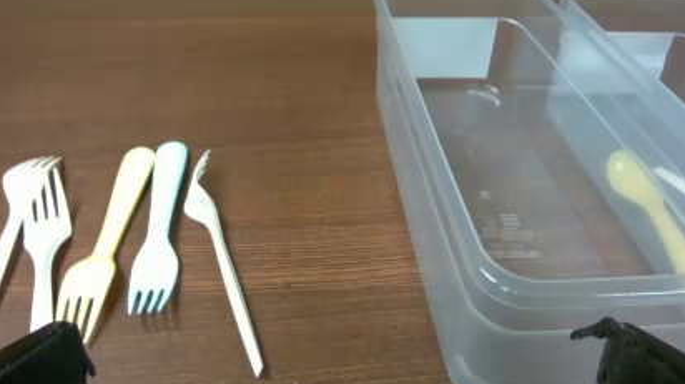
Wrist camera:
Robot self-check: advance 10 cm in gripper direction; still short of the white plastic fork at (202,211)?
yes
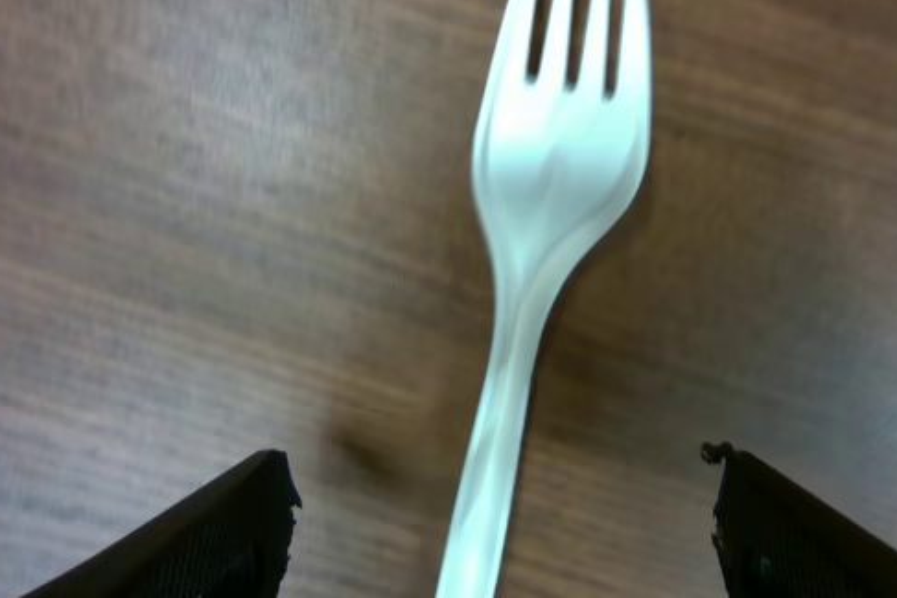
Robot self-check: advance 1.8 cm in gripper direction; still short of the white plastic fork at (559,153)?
yes
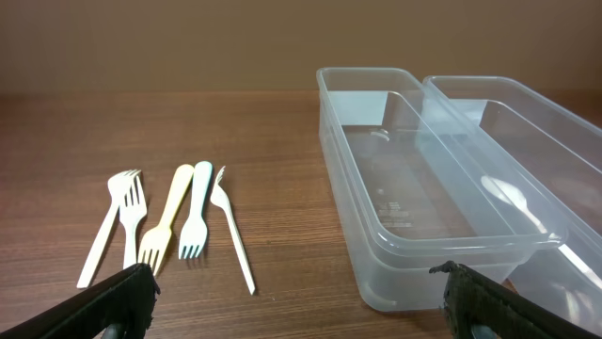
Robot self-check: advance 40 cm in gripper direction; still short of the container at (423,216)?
no
